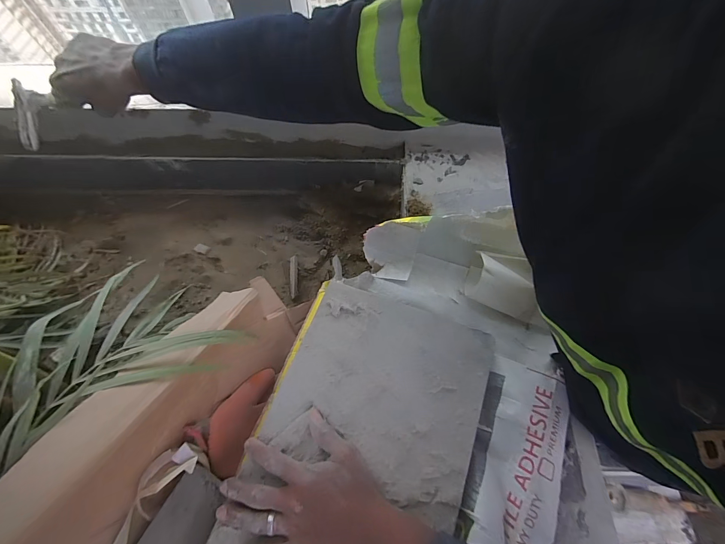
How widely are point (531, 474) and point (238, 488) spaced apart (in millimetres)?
325

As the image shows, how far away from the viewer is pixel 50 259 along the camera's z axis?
2.102 feet

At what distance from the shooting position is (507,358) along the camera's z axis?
440 millimetres

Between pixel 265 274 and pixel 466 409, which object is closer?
pixel 466 409

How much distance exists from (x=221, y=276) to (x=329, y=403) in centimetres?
36.8

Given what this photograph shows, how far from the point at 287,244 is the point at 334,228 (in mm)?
99

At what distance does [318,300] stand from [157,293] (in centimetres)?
33.4

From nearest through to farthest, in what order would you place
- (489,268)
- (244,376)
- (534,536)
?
1. (534,536)
2. (489,268)
3. (244,376)

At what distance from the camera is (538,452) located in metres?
0.372

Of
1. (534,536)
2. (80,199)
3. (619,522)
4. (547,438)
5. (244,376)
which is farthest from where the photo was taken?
(619,522)

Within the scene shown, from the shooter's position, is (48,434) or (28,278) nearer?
(48,434)

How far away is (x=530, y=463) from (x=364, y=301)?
27.5 cm

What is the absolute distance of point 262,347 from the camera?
533 mm

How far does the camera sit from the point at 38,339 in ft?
1.206

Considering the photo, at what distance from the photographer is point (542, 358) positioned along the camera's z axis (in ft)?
1.433

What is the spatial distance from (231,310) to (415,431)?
0.300 metres

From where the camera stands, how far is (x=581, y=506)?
38.4 cm

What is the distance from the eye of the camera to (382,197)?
0.639 m

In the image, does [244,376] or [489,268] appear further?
[244,376]

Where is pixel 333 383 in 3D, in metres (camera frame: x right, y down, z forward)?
(-0.037, 0.143, 0.422)

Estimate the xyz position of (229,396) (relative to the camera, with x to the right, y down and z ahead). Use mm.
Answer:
(-198, 185, 490)

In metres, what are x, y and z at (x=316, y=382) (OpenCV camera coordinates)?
(-0.059, 0.142, 0.423)

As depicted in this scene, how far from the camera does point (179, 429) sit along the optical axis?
1.489ft
